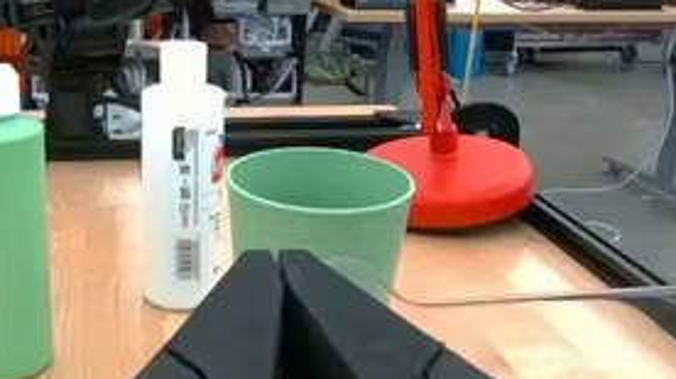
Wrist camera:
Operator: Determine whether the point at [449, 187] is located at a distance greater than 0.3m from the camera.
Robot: yes
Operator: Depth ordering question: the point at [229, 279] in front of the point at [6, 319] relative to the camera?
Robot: yes
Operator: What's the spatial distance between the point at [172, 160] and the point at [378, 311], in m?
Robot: 0.377
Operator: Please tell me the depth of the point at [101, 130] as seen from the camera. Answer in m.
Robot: 0.739
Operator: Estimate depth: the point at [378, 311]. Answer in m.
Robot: 0.086
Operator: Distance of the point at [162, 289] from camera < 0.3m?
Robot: no
